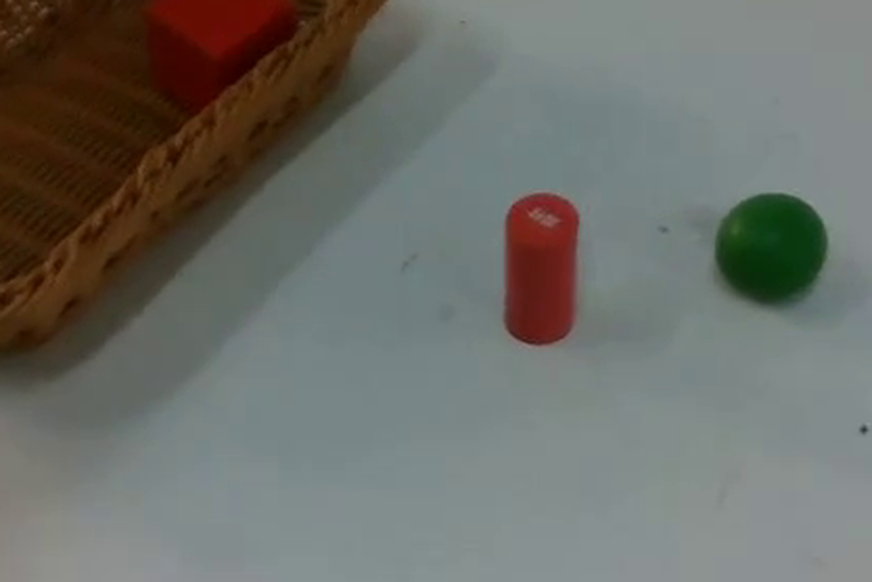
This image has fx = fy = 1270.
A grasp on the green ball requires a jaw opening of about 1.7 inches.
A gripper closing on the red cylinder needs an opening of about 1.1 inches.
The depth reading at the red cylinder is 19.0 inches.
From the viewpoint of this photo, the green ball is 20.0 inches away.
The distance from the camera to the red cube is 22.4 inches.
